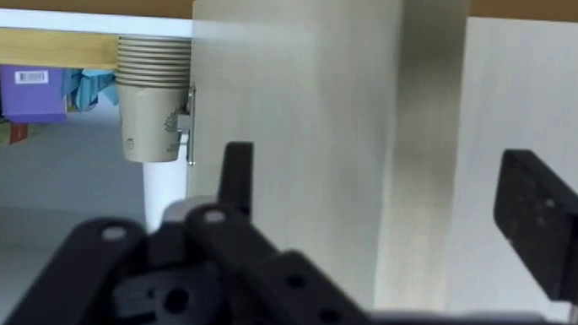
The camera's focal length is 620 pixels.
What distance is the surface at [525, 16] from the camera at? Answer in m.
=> That's 0.847 m.
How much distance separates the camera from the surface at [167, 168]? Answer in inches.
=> Somewhere near 26.6 in.
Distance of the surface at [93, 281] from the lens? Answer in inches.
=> It's roughly 4.0 in from the lens.
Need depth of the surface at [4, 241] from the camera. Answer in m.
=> 0.830 m or so.
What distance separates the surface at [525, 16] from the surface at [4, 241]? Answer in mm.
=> Roughly 769 mm in a straight line.
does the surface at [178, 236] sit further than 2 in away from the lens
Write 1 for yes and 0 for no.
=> 1
